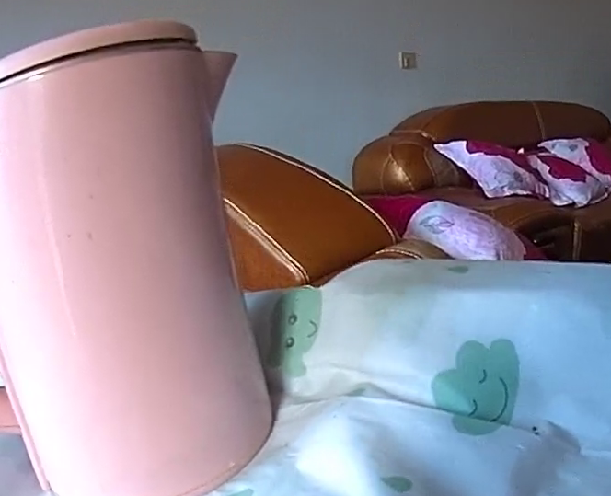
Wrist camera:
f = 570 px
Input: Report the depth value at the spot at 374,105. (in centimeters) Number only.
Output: 272.6
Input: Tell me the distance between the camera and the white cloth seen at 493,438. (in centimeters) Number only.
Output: 23.7
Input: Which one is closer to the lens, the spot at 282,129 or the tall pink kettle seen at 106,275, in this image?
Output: tall pink kettle seen at 106,275
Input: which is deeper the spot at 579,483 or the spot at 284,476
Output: spot at 284,476
